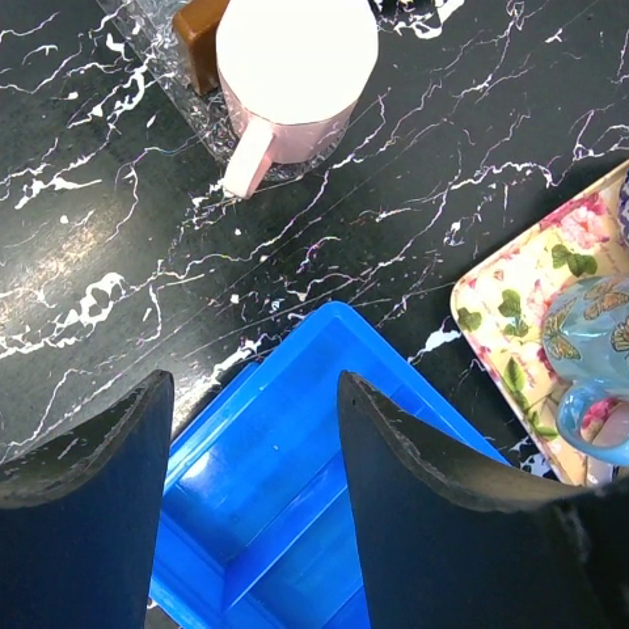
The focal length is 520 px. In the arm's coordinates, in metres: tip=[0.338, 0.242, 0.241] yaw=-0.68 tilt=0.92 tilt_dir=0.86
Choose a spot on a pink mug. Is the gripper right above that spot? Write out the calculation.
Pink mug: pixel (298, 59)
Where the gripper would land: (249, 363)
Gap right in the image ≈ 0.024 m
Gap up in the image ≈ 0.157 m
Image right, in the arm's axes = (cos(yaw), sin(yaw)) = (cos(-0.68), sin(-0.68)) = (0.778, -0.629)
Image up, in the arm's axes = (-sin(yaw), cos(yaw)) = (0.629, 0.778)
Move = gap right * image right + gap up * image up = 0.024 * (0.778, -0.629) + 0.157 * (0.629, 0.778) = (0.117, 0.107) m
Goal = tip + move = (0.338, 0.242) + (0.117, 0.107) = (0.455, 0.349) m
Length of the move = sqrt(0.117^2 + 0.107^2) = 0.159 m
Lined up (within 0.02 m)? 0.159 >= 0.02, so no
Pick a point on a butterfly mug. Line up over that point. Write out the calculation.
Butterfly mug: pixel (608, 333)
Where the gripper would land: (249, 363)
Gap right in the image ≈ 0.213 m
Gap up in the image ≈ 0.018 m
Image right, in the arm's axes = (cos(yaw), sin(yaw)) = (cos(-0.68), sin(-0.68)) = (0.778, -0.629)
Image up, in the arm's axes = (-sin(yaw), cos(yaw)) = (0.629, 0.778)
Move = gap right * image right + gap up * image up = 0.213 * (0.778, -0.629) + 0.018 * (0.629, 0.778) = (0.177, -0.120) m
Goal = tip + move = (0.338, 0.242) + (0.177, -0.120) = (0.515, 0.122) m
Length of the move = sqrt(0.177^2 + (-0.120)^2) = 0.214 m
Lined up already (within 0.02 m)? 0.214 >= 0.02, so no
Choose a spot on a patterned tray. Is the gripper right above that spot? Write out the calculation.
Patterned tray: pixel (501, 300)
Where the gripper would land: (249, 363)
Gap right in the image ≈ 0.188 m
Gap up in the image ≈ 0.044 m
Image right, in the arm's axes = (cos(yaw), sin(yaw)) = (cos(-0.68), sin(-0.68)) = (0.778, -0.629)
Image up, in the arm's axes = (-sin(yaw), cos(yaw)) = (0.629, 0.778)
Move = gap right * image right + gap up * image up = 0.188 * (0.778, -0.629) + 0.044 * (0.629, 0.778) = (0.174, -0.084) m
Goal = tip + move = (0.338, 0.242) + (0.174, -0.084) = (0.512, 0.158) m
Length of the move = sqrt(0.174^2 + (-0.084)^2) = 0.193 m
Lined up (within 0.02 m)? 0.193 >= 0.02, so no
